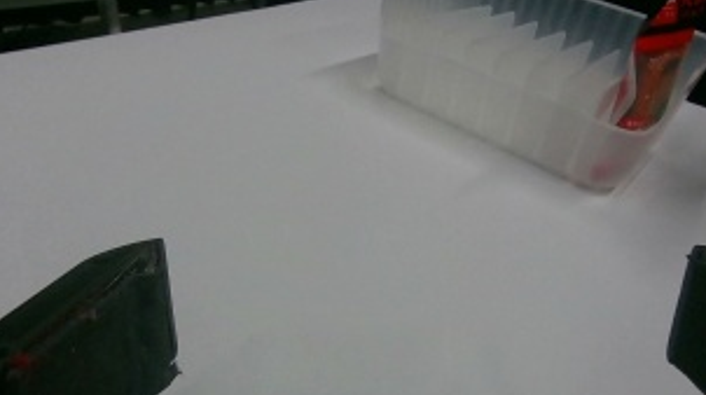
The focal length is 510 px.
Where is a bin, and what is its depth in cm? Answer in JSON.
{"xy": [510, 68], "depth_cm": 35.3}
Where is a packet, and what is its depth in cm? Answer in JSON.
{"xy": [665, 57], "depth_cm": 32.2}
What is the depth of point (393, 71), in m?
0.410
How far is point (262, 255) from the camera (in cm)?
25.6
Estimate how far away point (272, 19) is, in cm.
53.8
